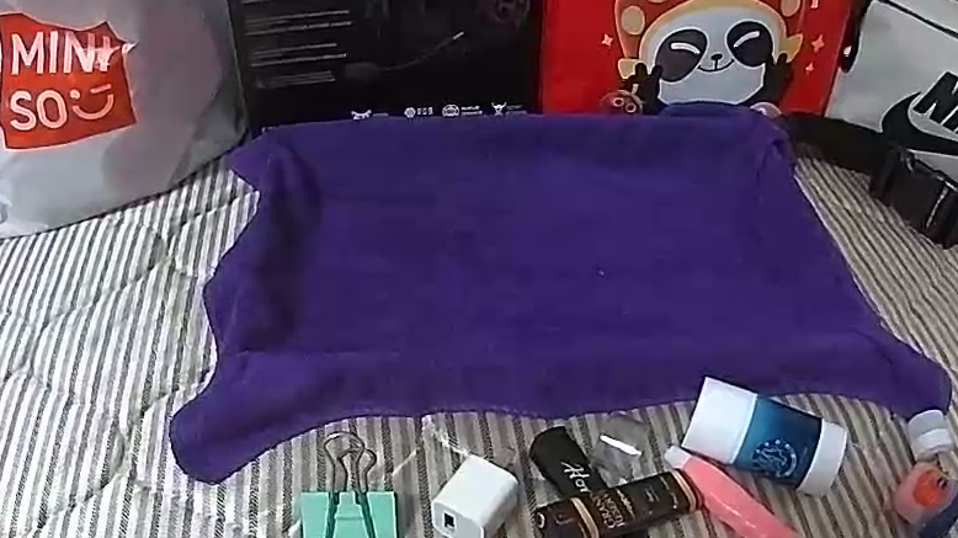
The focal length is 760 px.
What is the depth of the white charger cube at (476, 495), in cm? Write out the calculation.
Physical size ~ 3.7 cm
Opposite edges: (450, 537), (496, 464)
Size in the image = sqrt((496 - 450)**2 + (537 - 464)**2) = 86 px
Depth = focal length * physical size / size in the image = 760 * 3.7 / 86 = 32.7 cm
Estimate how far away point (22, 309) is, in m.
0.435
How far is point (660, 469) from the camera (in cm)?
34.0
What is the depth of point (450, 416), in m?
0.367
